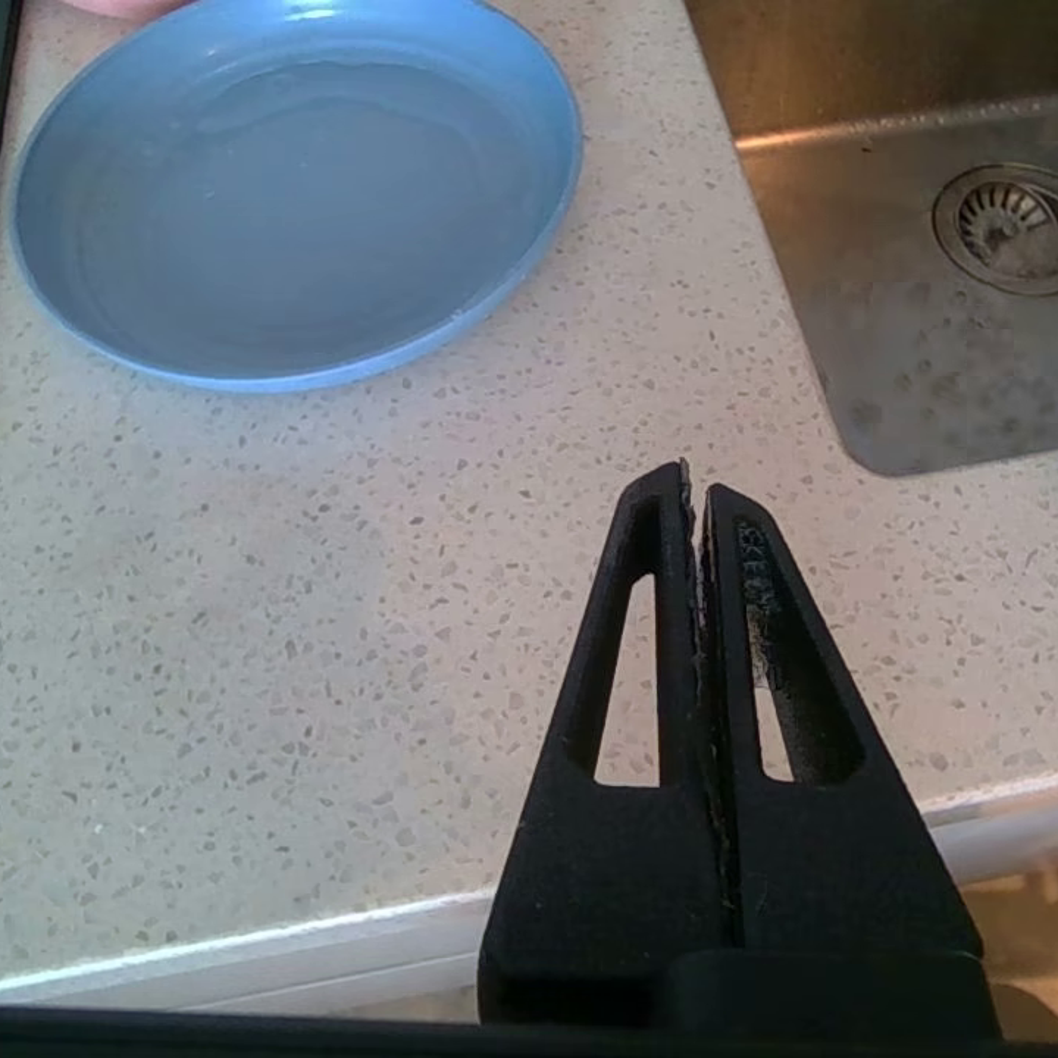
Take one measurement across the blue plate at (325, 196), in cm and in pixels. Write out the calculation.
Actual span ~ 20.2 cm
Opposite edges: (9, 196), (572, 196)
Span in pixels = 572 - 9 = 563 px
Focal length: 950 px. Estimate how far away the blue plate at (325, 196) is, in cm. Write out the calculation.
Depth = focal length * actual span / span in pixels = 950 * 20.2 / 563 = 34.1 cm
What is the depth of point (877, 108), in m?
0.651
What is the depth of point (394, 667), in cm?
27.4
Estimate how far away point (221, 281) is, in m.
0.344
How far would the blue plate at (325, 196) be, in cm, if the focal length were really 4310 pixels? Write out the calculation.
Depth = focal length * actual span / span in pixels = 4310 * 20.2 / 563 = 154.6 cm
